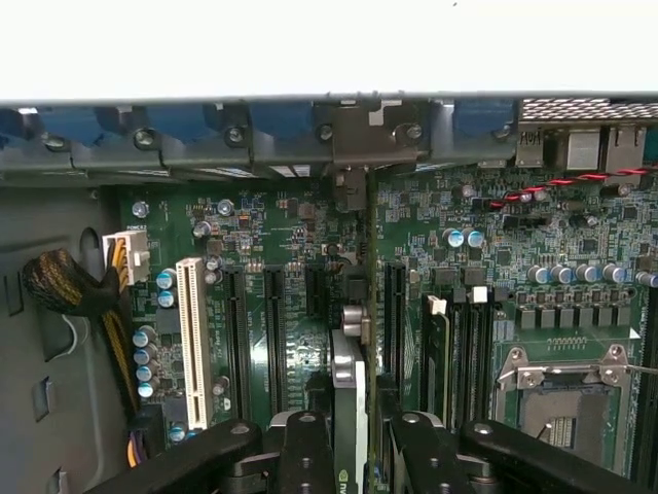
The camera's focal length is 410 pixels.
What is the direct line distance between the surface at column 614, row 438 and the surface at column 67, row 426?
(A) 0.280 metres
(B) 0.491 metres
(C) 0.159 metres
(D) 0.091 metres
(A)
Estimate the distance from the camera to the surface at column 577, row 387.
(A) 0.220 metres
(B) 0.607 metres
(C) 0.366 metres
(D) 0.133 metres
(A)
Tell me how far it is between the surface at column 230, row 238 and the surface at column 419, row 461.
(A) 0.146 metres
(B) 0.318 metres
(A)
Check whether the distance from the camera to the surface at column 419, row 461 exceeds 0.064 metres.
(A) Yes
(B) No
(A)
